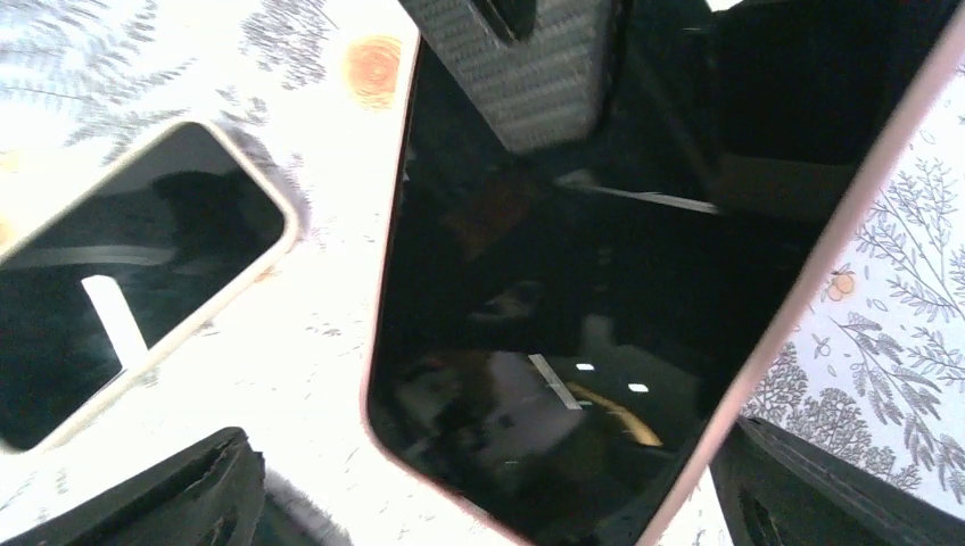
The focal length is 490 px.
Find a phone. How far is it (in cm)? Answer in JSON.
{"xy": [125, 267], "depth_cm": 20.6}
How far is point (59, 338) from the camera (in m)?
0.200
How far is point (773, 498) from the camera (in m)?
0.080
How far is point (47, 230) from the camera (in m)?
0.203
